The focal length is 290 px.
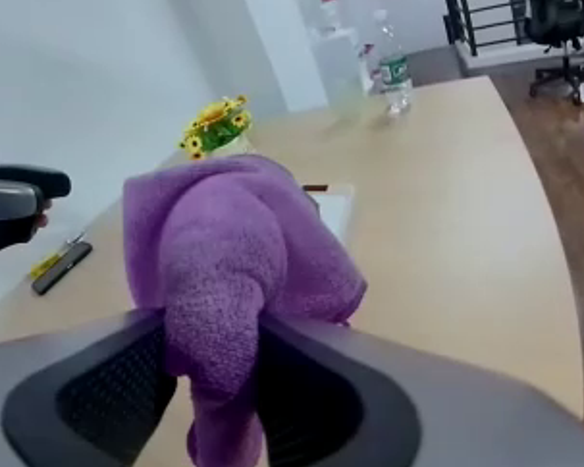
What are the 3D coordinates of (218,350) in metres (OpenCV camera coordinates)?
(-0.022, 0.038, 0.091)

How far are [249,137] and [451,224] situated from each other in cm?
66.6

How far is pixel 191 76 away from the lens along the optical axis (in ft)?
3.476

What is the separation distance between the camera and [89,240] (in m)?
0.645

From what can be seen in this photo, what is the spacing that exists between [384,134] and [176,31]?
0.996 metres

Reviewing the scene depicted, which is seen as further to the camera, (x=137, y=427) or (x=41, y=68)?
(x=41, y=68)

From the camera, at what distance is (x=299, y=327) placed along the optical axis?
9.6cm

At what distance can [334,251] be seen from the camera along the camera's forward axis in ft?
0.427

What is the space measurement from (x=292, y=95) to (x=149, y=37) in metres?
0.697

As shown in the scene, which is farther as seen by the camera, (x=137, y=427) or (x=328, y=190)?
(x=328, y=190)

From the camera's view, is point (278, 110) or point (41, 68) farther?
point (278, 110)

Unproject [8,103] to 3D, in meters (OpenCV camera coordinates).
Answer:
(-0.748, -0.324, 0.488)

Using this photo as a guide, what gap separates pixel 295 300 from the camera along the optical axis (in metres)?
0.124

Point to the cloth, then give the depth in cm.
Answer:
(236, 274), 10.1 cm

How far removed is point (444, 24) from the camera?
433.3 cm

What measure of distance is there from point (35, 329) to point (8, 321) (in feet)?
0.448

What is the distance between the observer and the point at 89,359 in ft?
0.195

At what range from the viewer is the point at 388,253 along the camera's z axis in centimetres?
35.7
